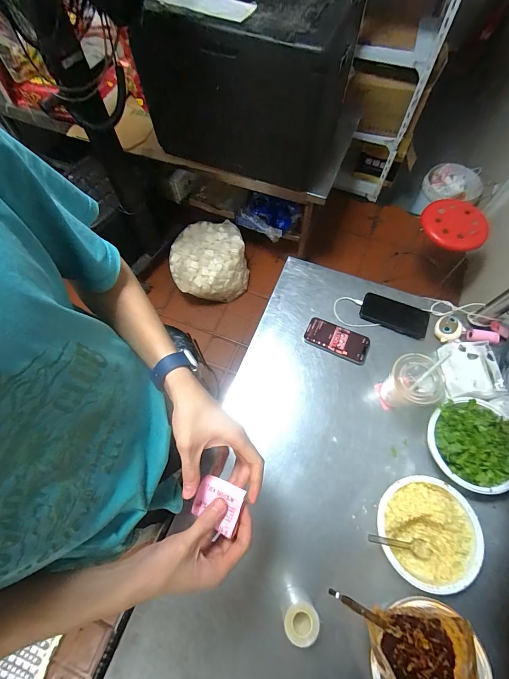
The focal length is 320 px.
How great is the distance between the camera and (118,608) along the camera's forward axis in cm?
32.2

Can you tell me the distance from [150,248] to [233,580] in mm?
1677

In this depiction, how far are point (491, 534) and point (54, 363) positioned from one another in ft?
2.570

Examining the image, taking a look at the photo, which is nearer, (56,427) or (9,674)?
(56,427)

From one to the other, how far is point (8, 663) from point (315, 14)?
241.1 centimetres

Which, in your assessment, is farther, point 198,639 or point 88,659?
point 88,659

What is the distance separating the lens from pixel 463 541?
0.544 metres

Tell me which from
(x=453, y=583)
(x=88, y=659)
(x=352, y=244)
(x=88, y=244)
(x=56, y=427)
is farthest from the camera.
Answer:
(x=352, y=244)

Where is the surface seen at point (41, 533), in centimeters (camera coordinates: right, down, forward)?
(-19.9, 18.1, 29.6)

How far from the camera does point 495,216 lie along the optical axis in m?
1.950

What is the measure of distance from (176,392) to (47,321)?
15.7 cm

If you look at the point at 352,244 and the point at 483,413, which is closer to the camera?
the point at 483,413

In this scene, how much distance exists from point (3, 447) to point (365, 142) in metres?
2.154

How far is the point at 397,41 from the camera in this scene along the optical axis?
1.394m

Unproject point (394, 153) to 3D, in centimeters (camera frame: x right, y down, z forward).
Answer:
(80.6, -106.8, 182.6)

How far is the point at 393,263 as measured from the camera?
1.818m

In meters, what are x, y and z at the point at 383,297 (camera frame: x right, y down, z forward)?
(0.325, -0.107, 0.800)

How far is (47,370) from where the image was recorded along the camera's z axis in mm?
269

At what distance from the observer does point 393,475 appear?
0.633m

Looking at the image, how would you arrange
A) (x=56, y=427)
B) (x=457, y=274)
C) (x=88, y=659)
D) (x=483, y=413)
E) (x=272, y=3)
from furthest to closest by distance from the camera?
1. (x=457, y=274)
2. (x=88, y=659)
3. (x=272, y=3)
4. (x=483, y=413)
5. (x=56, y=427)

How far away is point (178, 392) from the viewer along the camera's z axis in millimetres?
375

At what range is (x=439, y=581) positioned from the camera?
0.528m

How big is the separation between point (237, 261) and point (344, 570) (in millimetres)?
1270
